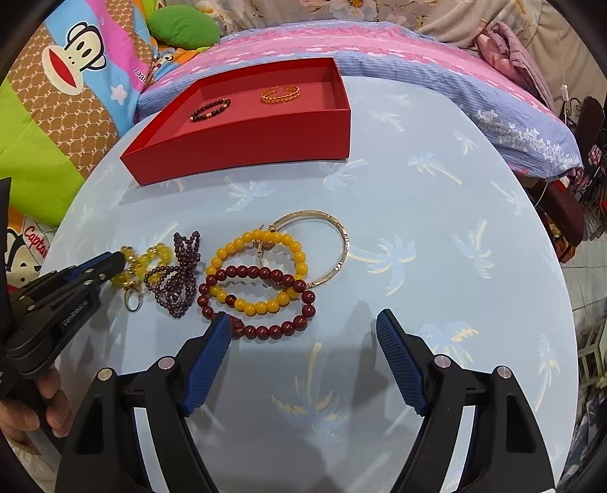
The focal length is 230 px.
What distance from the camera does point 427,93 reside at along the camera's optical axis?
286mm

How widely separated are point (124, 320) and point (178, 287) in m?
0.065

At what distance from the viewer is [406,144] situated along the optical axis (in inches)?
8.18

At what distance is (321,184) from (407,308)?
117 millimetres

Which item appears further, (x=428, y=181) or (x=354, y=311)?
(x=428, y=181)

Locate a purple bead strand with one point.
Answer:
[176, 279]

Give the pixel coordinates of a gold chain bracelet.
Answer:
(280,94)

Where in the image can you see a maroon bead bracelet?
(275, 332)

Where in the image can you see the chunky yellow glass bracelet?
[146,262]

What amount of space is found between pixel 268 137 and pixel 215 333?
0.516 feet

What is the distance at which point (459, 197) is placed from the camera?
0.551 feet

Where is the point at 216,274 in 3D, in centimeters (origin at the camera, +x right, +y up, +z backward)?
(-5.6, -1.2, -14.2)

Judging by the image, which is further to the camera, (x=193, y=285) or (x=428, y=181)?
(x=428, y=181)

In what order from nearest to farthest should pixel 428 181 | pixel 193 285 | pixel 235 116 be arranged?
pixel 193 285, pixel 428 181, pixel 235 116

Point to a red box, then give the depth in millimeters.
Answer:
[243, 144], 184 millimeters

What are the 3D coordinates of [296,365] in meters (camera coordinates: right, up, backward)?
(-0.004, -0.062, -0.122)

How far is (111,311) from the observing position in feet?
0.483

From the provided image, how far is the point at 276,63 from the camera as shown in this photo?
11.25 inches

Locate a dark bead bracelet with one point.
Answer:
[209,109]

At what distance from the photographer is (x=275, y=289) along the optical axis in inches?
5.76

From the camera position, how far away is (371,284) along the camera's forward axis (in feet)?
0.462

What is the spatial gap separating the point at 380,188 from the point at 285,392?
162 mm

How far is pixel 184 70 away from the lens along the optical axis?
0.428 m
